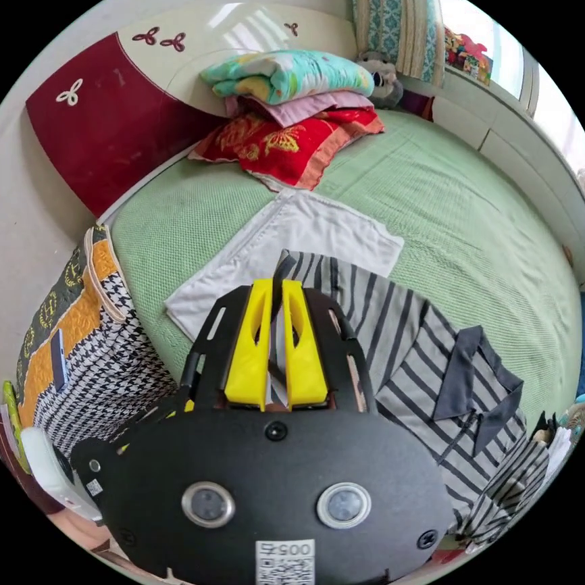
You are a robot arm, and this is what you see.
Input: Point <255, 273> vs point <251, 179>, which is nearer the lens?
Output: point <255, 273>
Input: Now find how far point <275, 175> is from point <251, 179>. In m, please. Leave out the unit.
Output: 0.076
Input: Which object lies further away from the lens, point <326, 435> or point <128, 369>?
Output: point <128, 369>
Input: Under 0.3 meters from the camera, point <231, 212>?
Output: Nope.
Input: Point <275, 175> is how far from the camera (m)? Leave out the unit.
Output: 0.444
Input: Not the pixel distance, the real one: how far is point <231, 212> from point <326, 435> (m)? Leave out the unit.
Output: 0.460
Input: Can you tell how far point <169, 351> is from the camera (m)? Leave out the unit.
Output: 0.312
